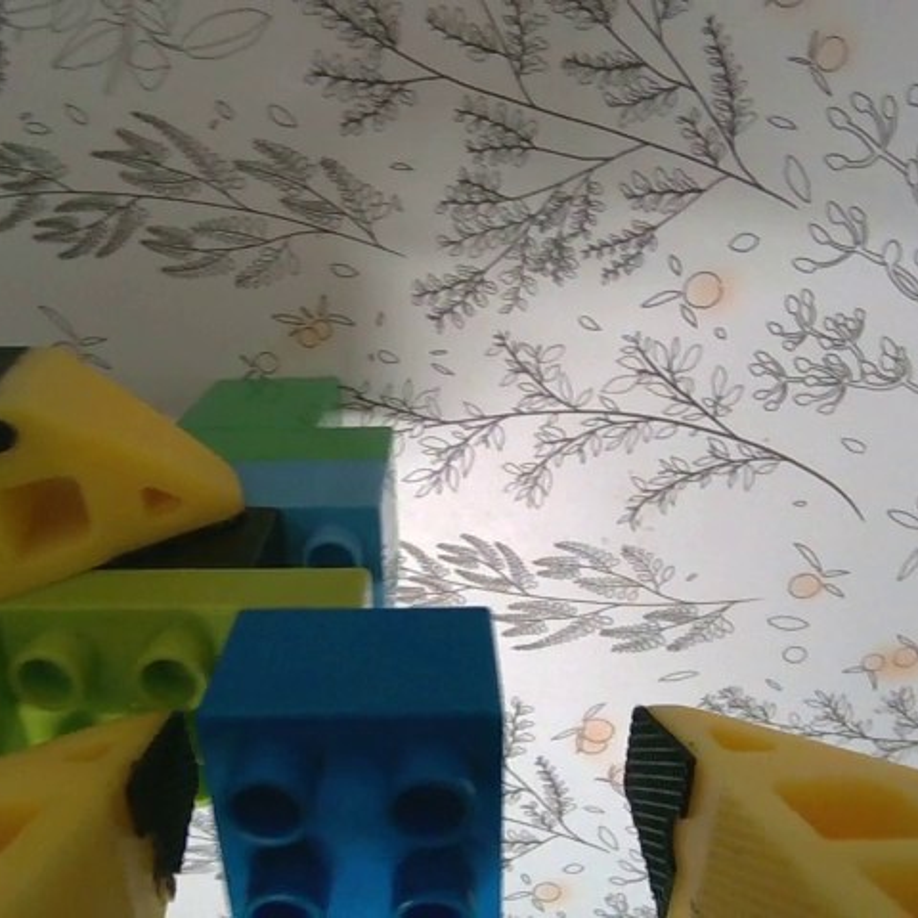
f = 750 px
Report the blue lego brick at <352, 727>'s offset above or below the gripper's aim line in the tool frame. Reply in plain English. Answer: About 1.6 cm up.
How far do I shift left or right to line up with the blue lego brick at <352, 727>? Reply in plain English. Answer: Approximately 0.6 cm left.
